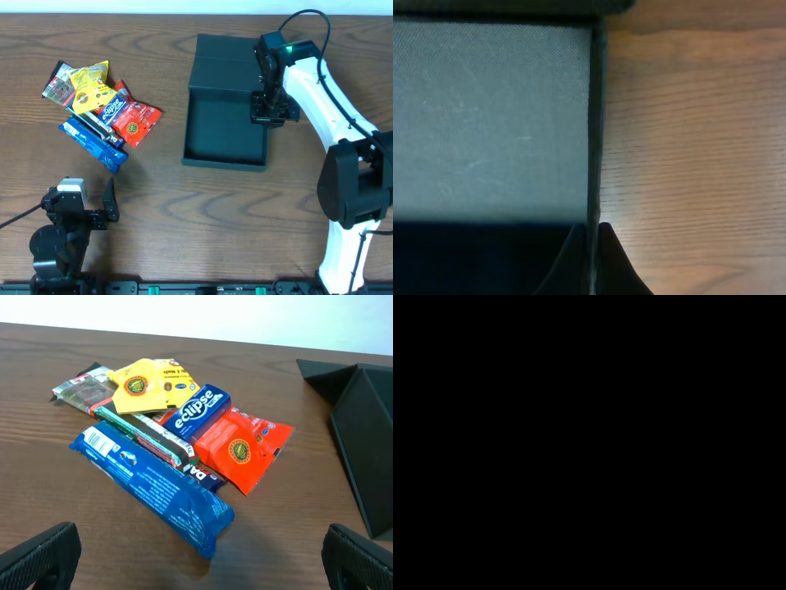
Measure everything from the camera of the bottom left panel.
Q1. Which of the two, the spot at pixel x=205, y=531 or the spot at pixel x=380, y=441, is further from the camera?
A1. The spot at pixel x=380, y=441.

Q2. Quick one: depth of the blue packet at x=152, y=484?
A2. 9.4 inches.

Q3. How far away does the spot at pixel x=128, y=424 sit from the point where this was shot?
A3. 11.4 inches.

Q4. how far between the blue packet at x=152, y=484 and the spot at pixel x=236, y=397
A4. 9.3 inches.

